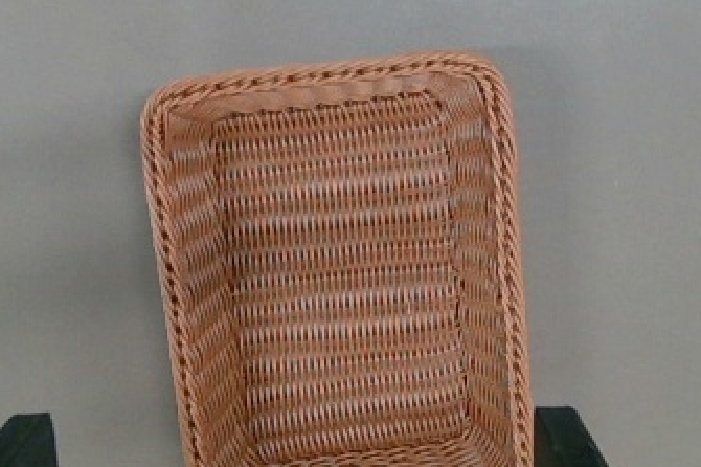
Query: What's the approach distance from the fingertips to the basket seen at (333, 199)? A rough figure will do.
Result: 43 centimeters from the fingertips.
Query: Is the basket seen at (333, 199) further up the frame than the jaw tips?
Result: Yes.
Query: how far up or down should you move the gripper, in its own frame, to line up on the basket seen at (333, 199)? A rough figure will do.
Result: It's 4 centimeters down.
